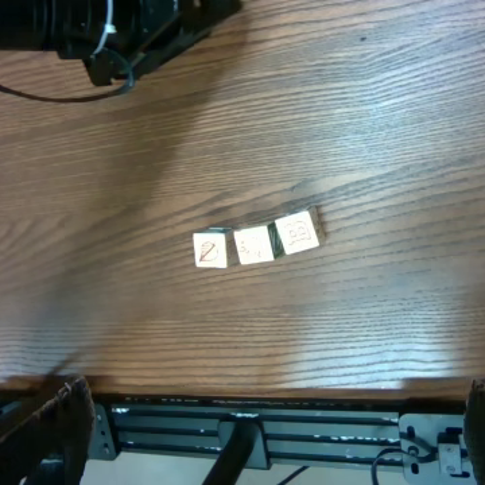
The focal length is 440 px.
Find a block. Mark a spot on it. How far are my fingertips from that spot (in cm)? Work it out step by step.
Where the fingertips would meet: at (275, 401), depth ≈ 9.5 cm
Block: at (299, 228), depth ≈ 35.3 cm
Ahead = object depth − fingertip depth = 35.3 − 9.5 = 25.8 cm
Right of the fingertips ≈ 1.9 cm
Down from the fingertips ≈ -4.5 cm
Total distance = √(ahead² + right² + down²) = √(25.8² + 1.9² + (-4.5)²) = 26.3 cm
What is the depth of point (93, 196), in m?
0.442
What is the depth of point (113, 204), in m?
0.436
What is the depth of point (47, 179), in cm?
45.4
